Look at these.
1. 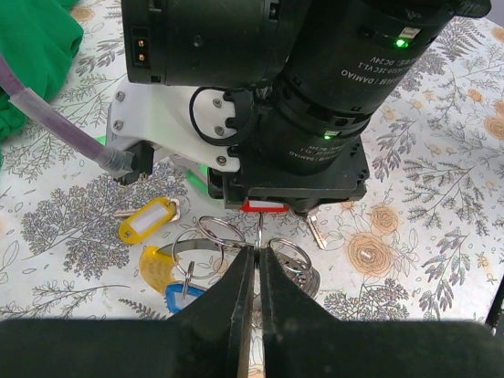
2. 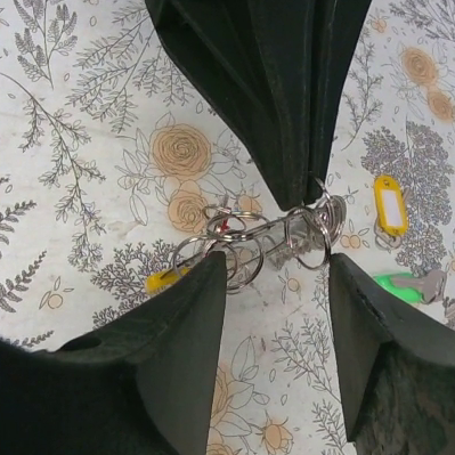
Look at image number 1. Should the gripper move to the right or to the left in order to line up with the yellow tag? Left.
